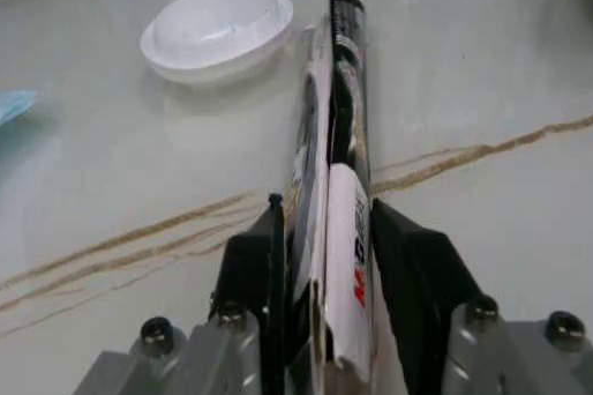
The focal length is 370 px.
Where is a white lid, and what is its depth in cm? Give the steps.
Position in the image: (218, 29)
Edges: (145, 56), (293, 12)
Apparent size = sqrt((293 - 145)^2 + (56 - 12)^2) = 154 px
Physical size: about 8.7 cm
Distance = focal length * physical size / apparent size = 370 * 8.7 / 154 = 20.9 cm
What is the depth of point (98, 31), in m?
0.273
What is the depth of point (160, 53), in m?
0.211
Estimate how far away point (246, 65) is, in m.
0.202
